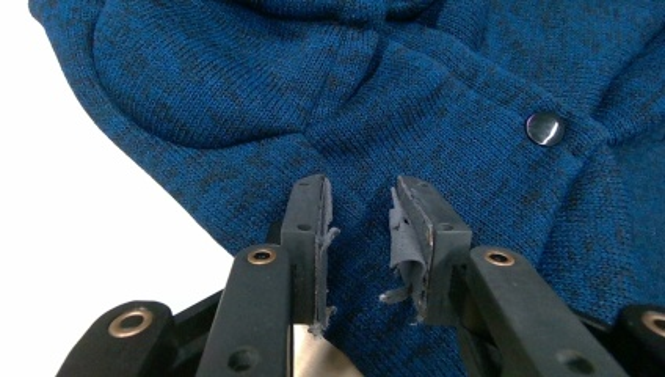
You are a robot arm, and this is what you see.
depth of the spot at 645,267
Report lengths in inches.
3.8
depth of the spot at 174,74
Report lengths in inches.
4.2
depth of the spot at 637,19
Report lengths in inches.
5.1
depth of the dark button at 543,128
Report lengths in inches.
4.0
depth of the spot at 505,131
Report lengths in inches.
4.0
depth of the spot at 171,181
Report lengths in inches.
4.1
